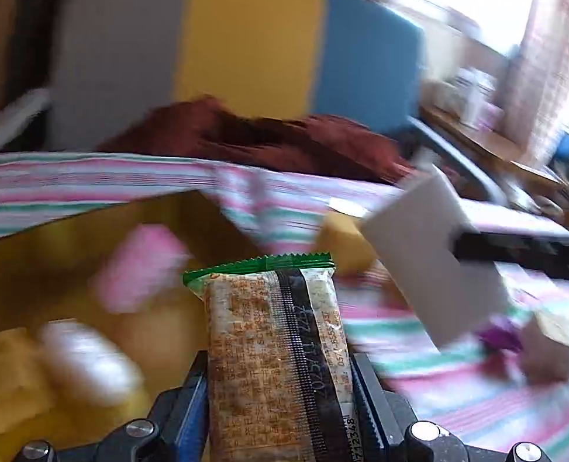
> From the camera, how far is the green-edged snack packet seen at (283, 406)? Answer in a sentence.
The depth is 9.1 centimetres.
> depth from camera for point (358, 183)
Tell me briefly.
Around 57.8 centimetres.
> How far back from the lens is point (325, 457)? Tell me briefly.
8.0 centimetres or so.
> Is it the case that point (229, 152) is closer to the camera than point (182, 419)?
nope
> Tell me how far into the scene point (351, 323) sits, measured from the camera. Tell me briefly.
Maybe 31.6 centimetres.
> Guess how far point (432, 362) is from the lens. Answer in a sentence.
Its depth is about 29.6 centimetres.
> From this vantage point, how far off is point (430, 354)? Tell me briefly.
About 30.5 centimetres from the camera.
